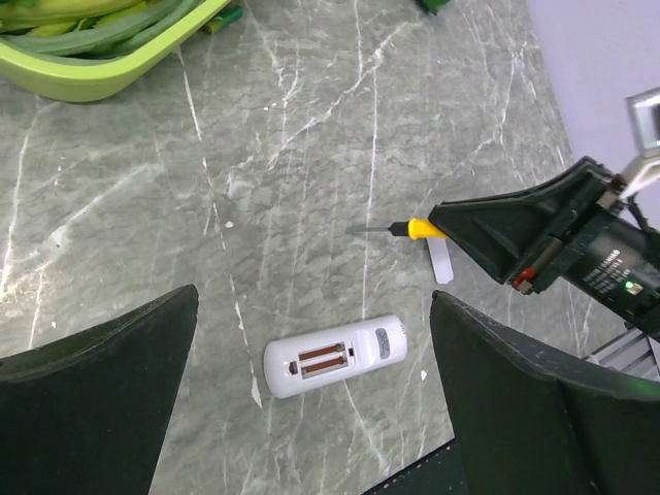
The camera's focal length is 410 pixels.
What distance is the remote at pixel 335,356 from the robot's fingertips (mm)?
209 mm.
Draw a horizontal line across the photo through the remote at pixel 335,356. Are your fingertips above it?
Yes.
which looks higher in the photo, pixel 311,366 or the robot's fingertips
The robot's fingertips.
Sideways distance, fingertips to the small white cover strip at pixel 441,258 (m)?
0.13 m to the right.
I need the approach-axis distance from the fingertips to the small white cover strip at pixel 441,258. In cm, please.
20 cm.
